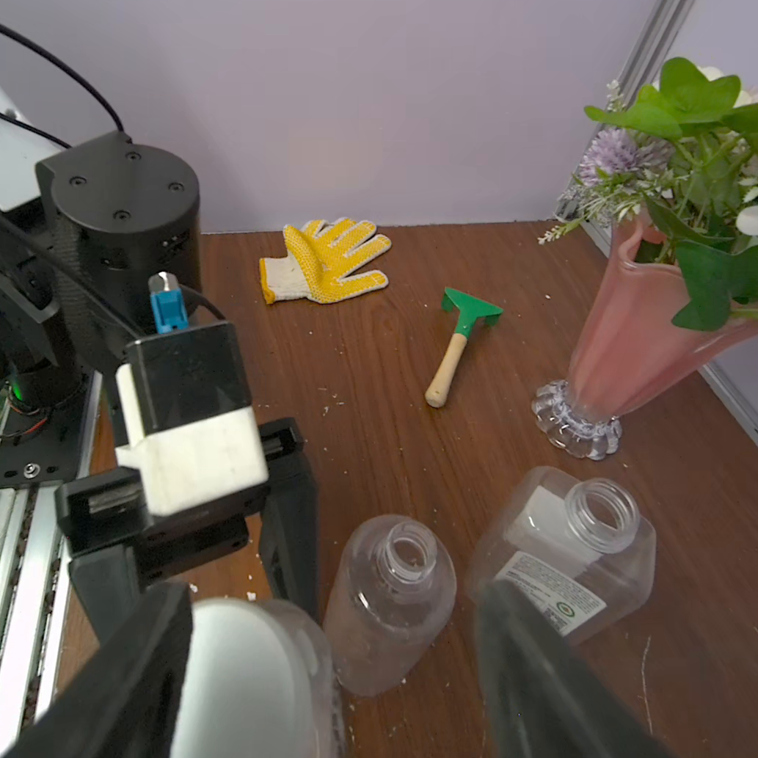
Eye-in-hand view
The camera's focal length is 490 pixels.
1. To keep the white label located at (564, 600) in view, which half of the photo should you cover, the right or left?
Left
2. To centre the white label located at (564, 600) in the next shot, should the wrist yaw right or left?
Right
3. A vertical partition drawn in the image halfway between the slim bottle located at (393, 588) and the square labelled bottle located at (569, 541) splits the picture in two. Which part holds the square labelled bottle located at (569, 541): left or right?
Right
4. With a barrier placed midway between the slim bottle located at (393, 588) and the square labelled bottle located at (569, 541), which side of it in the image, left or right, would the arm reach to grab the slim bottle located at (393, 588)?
Left
